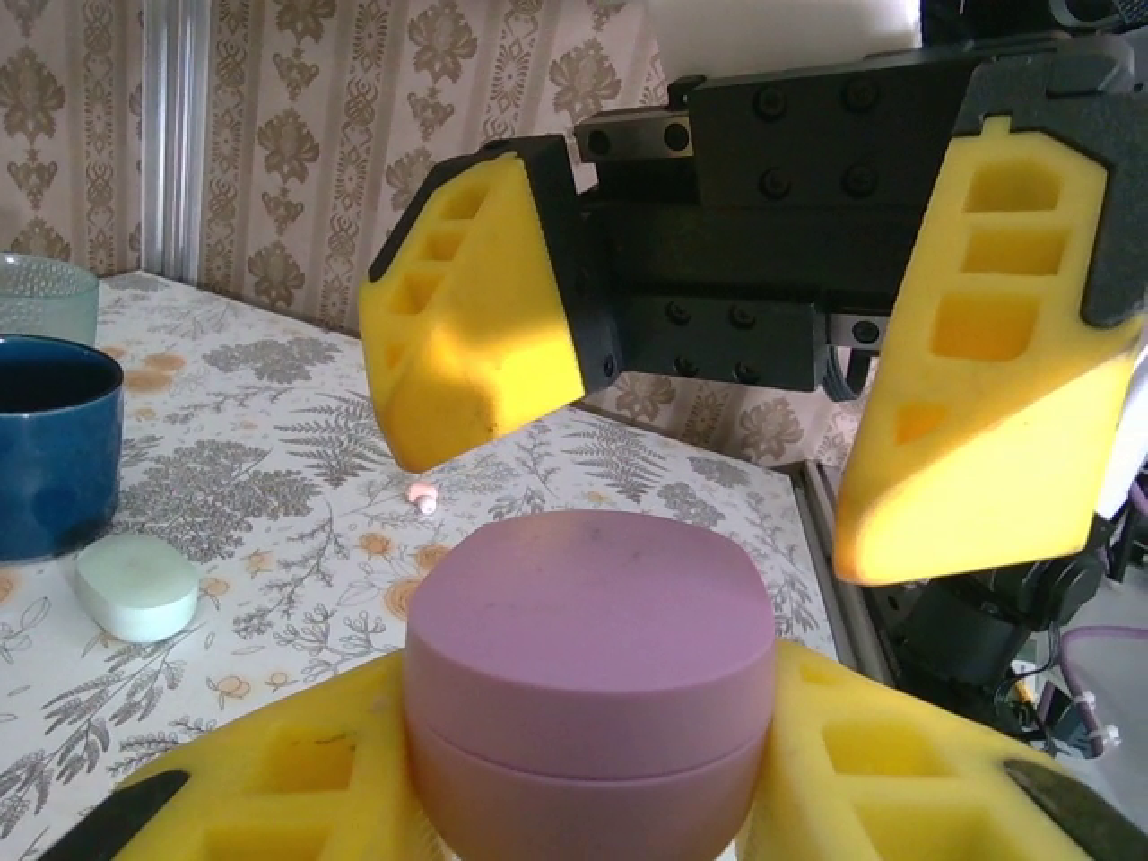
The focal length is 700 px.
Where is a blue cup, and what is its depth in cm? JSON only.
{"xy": [56, 440], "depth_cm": 31.6}
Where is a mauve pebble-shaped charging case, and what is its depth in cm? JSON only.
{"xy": [587, 662], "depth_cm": 6.1}
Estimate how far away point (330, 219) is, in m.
0.73
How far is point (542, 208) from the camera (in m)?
0.15
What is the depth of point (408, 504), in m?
0.47
